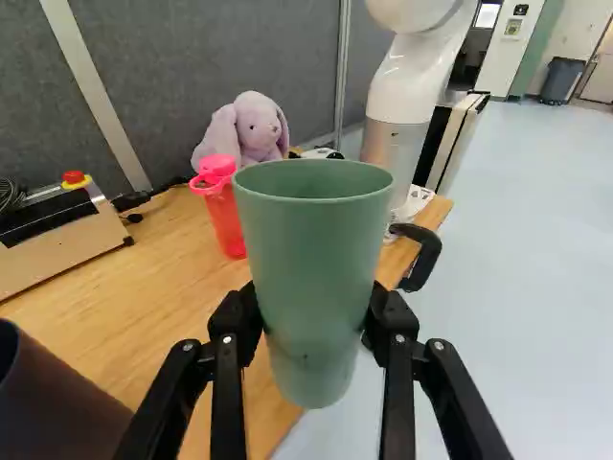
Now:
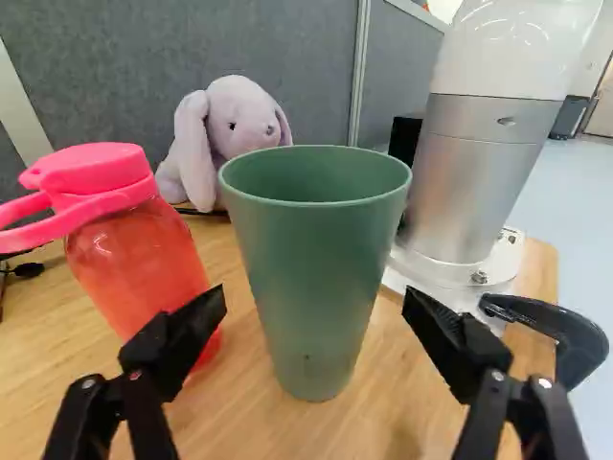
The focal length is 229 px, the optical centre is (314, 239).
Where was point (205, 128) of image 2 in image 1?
[235, 129]
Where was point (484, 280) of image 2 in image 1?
[394, 216]
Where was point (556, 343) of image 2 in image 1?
[421, 244]
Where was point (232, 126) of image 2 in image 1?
[252, 128]
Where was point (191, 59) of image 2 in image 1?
[212, 68]
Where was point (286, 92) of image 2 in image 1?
[281, 83]
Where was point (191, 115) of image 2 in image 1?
[226, 122]
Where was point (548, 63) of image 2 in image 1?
[414, 105]
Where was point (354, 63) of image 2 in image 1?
[338, 51]
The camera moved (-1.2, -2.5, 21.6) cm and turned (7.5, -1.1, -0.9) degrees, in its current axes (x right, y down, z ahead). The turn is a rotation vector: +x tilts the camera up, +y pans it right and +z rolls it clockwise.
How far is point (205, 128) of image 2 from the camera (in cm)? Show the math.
Match in image 1: (235, 129)
Lens distortion: small
Without the rotation = (235, 129) rotated by (-7.5, 1.1, 0.9) degrees = (245, 163)
Disparity in x = 245 − 205 = 40 px
Pixels from centre = 245 − 314 = -69 px
Depth = (focal length × move right − pixels from centre × move ahead) / disparity = (229 × (-1.2) − (-69) × 21.6) / 40 = (-274.8 − (-1490.4)) / 40 = 1215.6 / 40 = 30.4 cm
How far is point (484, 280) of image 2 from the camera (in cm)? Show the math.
Match in image 1: (394, 216)
Lens distortion: small
Without the rotation = (394, 216) rotated by (-7.5, 1.1, 0.9) degrees = (399, 247)
Disparity in x = 399 − 484 = -85 px
Pixels from centre = 399 − 314 = 85 px
Depth = (focal length × move right − pixels from centre × move ahead) / disparity = (229 × (-1.2) − 85 × 21.6) / (-85) = (-274.8 − 1836) / (-85) = -2110.8 / (-85) = 24.8 cm
